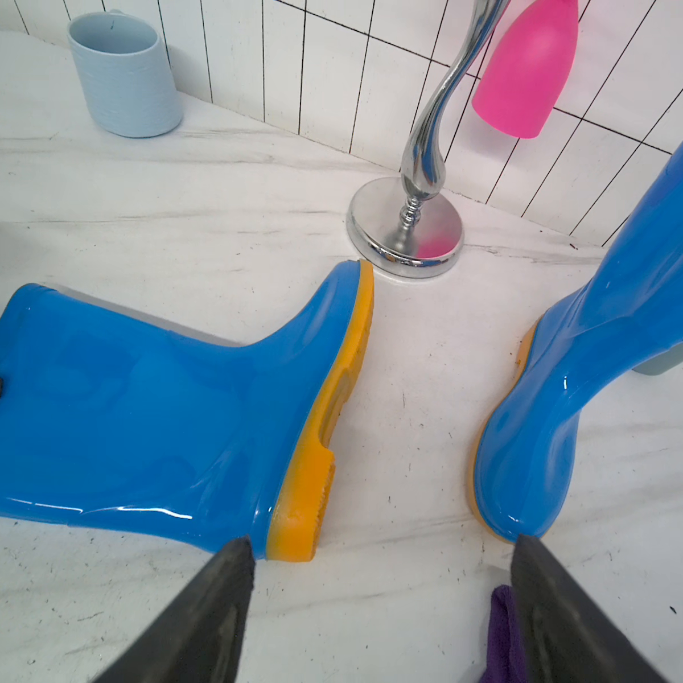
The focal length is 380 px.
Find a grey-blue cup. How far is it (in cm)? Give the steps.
Pixel: (133, 101)
Edge pixels: (82, 86), (168, 61)
Size in the image = √((168 − 82)² + (86 − 61)²) = 90 px
Physical size ≈ 9.7 cm
Distance from the camera = focal length × physical size / size in the image = 380 × 9.7 / 90 = 41.0 cm
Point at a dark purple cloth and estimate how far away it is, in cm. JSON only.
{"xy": [501, 624], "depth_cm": 27.5}
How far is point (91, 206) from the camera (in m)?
0.408
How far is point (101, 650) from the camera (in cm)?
23.0
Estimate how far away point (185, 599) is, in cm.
6.9
